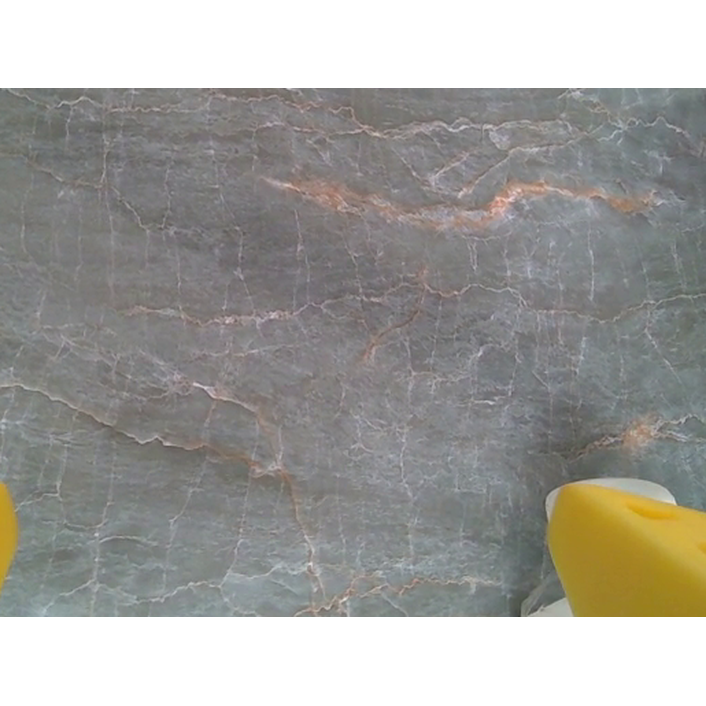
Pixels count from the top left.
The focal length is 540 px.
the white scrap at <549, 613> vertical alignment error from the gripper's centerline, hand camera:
12.2 cm down
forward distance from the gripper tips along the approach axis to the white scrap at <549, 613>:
6.6 cm
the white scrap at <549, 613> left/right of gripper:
right
